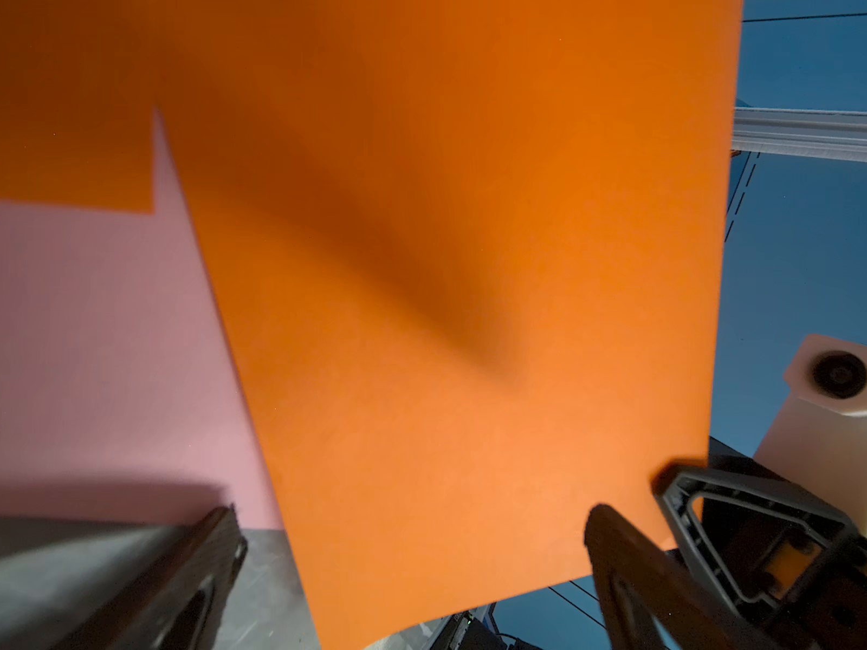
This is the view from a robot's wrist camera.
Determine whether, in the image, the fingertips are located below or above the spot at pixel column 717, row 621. above
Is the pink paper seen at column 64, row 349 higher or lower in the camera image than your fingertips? higher
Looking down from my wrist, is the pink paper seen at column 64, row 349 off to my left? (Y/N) Y
